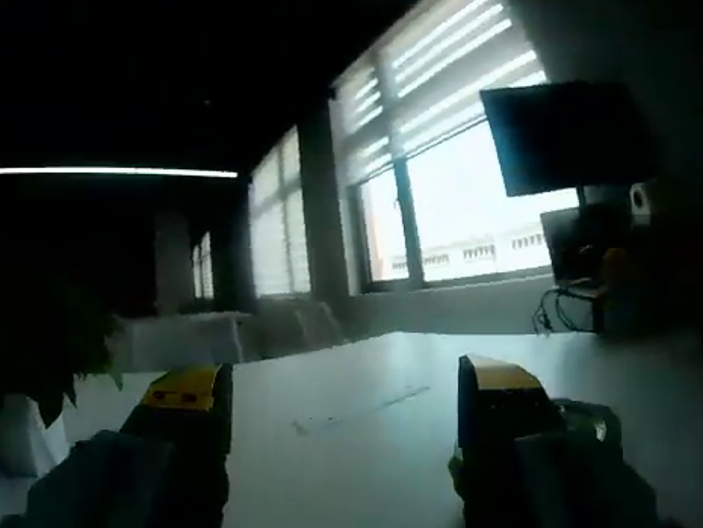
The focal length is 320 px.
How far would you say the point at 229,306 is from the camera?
5.21m

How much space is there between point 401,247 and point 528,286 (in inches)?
37.92

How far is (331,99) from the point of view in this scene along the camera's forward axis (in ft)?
8.47

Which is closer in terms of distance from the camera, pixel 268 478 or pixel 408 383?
pixel 268 478

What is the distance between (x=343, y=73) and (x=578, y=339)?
8.459ft

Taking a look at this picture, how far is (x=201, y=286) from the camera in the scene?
16.001 feet

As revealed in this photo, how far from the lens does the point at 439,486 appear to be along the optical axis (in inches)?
11.32

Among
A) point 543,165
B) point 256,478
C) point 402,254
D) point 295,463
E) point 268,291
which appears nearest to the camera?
point 256,478

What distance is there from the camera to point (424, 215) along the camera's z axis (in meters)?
1.93

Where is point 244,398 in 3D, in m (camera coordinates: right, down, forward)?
(-0.241, 0.313, 0.659)

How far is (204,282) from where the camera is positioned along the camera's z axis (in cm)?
491.7

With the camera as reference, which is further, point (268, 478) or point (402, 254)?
point (402, 254)

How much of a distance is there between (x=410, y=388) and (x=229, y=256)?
5.09 metres

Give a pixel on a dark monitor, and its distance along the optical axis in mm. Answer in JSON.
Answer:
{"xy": [567, 135], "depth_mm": 795}

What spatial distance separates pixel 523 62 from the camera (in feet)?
3.86

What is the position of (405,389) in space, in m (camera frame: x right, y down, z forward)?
(0.117, 0.272, 0.647)

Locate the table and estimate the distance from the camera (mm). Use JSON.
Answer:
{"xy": [348, 490], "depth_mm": 305}

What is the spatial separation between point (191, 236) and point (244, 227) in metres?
0.97

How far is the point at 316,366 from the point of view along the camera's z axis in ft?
3.05
